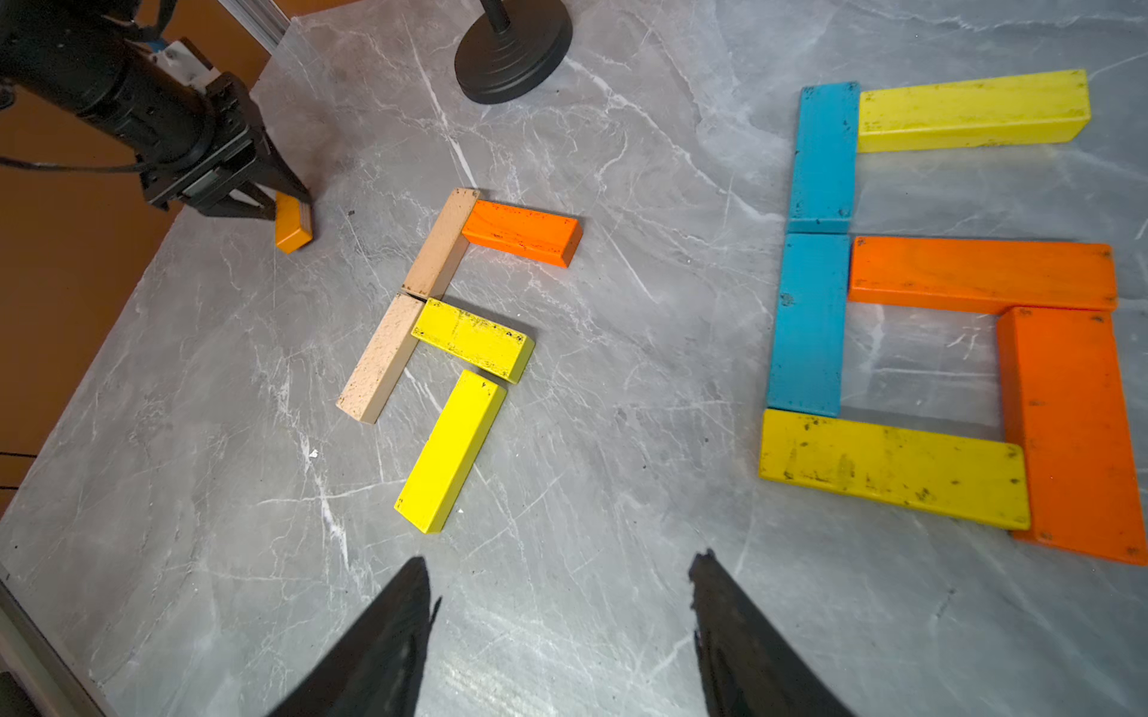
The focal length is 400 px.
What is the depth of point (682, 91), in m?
0.295
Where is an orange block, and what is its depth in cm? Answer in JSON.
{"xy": [954, 275], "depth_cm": 18.4}
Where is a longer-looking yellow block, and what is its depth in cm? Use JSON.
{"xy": [424, 503], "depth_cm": 24.0}
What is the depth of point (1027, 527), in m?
0.149
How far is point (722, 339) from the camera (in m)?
0.226
